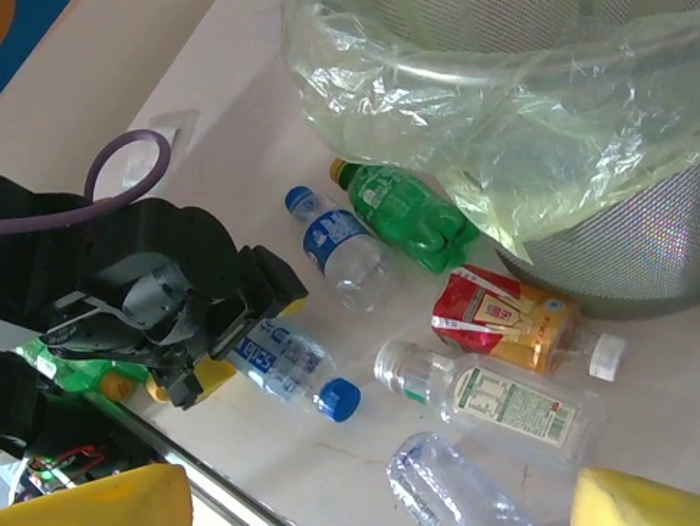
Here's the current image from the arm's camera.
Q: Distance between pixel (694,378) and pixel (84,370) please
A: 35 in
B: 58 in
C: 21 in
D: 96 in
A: C
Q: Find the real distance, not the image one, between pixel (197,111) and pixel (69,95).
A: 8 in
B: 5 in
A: A
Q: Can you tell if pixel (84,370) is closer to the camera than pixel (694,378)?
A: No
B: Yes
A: A
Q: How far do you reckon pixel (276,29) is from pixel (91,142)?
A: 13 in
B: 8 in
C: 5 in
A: A
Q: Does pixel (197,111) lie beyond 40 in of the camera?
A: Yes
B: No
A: B
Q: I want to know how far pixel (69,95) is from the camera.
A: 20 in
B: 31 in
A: B
